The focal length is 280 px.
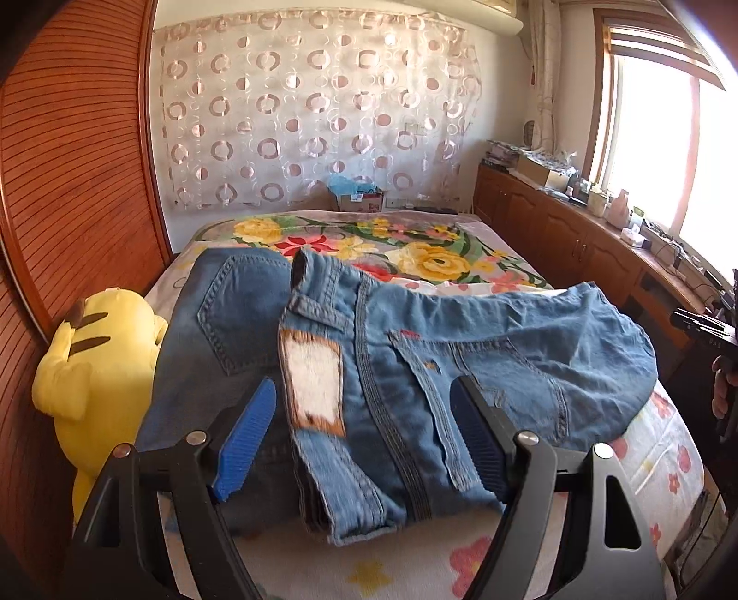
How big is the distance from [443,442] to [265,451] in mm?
113

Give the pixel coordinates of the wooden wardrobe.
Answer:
(69, 185)

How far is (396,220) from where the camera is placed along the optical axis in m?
1.252

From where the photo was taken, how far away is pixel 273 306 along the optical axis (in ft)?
0.842

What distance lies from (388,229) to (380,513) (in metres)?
1.156

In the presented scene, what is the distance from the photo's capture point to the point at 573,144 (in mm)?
1263

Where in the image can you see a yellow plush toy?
(88, 374)

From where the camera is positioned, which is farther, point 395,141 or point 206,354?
point 395,141

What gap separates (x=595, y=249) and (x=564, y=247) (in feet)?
0.720

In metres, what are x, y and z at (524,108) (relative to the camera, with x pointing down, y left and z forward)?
(-1.596, -1.279, 1.553)

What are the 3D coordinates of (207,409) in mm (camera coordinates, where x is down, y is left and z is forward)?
(68, 106, 167)

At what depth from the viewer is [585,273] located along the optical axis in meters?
1.123

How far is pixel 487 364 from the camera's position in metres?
0.256

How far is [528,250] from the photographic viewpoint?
5.057 ft

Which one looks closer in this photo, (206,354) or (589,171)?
(206,354)

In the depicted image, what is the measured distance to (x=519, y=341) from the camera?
0.904 feet

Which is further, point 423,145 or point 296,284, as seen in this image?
point 423,145

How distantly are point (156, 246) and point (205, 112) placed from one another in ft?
3.545

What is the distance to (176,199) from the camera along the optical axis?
1.546m
